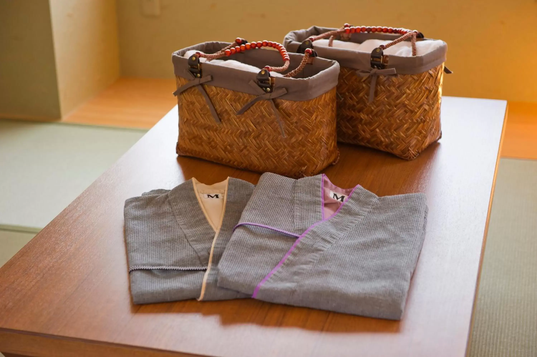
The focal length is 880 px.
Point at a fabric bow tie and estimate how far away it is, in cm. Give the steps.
Position in the image: (268, 98)
Edge pixels: (249, 83), (284, 131)
Size in the image = √((284 − 249)² + (131 − 83)²) = 59 px
Actual size ≈ 9.5 cm
Depth = focal length × actual size / size in the image = 880 × 9.5 / 59 = 141.7 cm
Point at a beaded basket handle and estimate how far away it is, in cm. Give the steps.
Position in the image: (376, 51)
Edge pixels: (303, 42), (422, 37)
Size in the image = √((422 − 303)² + (42 − 37)²) = 119 px
Actual size ≈ 21.3 cm
Depth = focal length × actual size / size in the image = 880 × 21.3 / 119 = 157.5 cm
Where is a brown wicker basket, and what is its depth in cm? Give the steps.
Position in the image: (264, 121)
Edge pixels: (179, 98), (335, 127)
Size in the image = √((335 − 179)² + (127 − 98)²) = 159 px
Actual size ≈ 26.3 cm
Depth = focal length × actual size / size in the image = 880 × 26.3 / 159 = 145.6 cm
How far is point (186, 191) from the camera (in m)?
1.37
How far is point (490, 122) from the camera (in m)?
1.72
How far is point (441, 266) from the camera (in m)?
1.23
